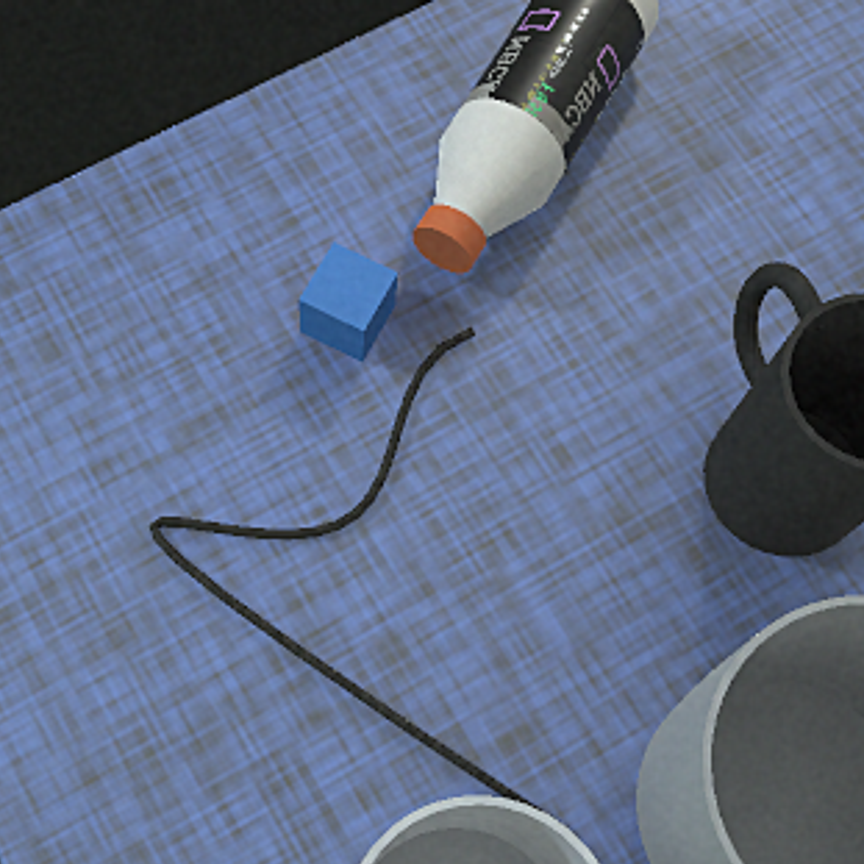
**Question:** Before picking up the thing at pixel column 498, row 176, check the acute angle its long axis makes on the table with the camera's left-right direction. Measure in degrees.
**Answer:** 61

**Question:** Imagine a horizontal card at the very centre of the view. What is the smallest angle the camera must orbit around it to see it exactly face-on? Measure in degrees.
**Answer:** 22

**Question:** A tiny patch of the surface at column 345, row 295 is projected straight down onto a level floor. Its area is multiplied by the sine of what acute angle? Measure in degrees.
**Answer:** 90

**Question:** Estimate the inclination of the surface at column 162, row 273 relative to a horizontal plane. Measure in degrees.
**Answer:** 0

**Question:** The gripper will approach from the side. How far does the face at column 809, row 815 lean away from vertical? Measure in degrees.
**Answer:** 90

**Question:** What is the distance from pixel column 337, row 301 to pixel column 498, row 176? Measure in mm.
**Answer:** 88

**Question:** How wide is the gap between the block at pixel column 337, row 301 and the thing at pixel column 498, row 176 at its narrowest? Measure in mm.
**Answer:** 21

